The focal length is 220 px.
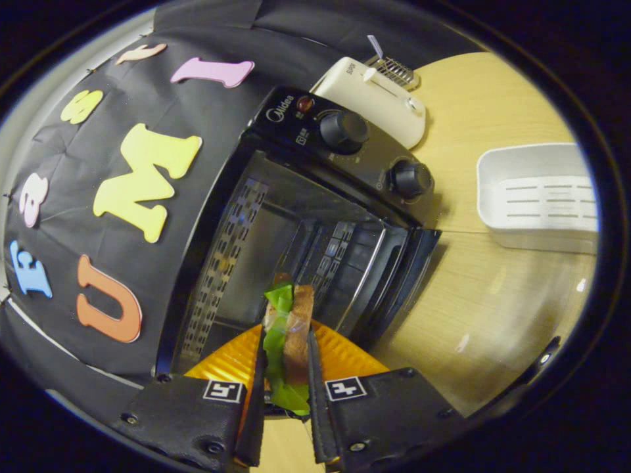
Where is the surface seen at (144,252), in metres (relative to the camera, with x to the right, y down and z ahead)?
(-0.473, 0.050, 0.446)

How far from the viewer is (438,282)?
18.8 cm

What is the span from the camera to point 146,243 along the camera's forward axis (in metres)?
0.451

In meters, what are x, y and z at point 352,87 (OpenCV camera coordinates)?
(0.056, -0.201, 0.191)

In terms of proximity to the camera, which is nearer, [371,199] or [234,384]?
[234,384]

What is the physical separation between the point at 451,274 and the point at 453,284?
1.1 cm

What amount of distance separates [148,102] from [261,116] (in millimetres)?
694

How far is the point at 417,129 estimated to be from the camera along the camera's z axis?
0.232 m

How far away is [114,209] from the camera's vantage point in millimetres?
407

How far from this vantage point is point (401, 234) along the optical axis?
19.6 cm

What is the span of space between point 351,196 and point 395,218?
51 mm

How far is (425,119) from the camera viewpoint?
9.87 inches

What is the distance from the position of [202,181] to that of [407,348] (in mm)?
587

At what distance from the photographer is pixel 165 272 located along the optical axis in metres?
0.470

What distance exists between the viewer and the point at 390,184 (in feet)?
0.528

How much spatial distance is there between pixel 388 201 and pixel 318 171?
0.064 m

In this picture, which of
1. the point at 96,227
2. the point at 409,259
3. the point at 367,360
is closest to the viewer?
the point at 367,360

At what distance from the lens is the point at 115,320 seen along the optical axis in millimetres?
395

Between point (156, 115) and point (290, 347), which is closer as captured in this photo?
point (290, 347)

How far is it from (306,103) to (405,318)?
241 mm

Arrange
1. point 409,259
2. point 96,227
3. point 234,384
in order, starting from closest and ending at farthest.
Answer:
point 234,384, point 409,259, point 96,227

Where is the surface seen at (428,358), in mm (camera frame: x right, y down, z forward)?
(120, 132, 153)
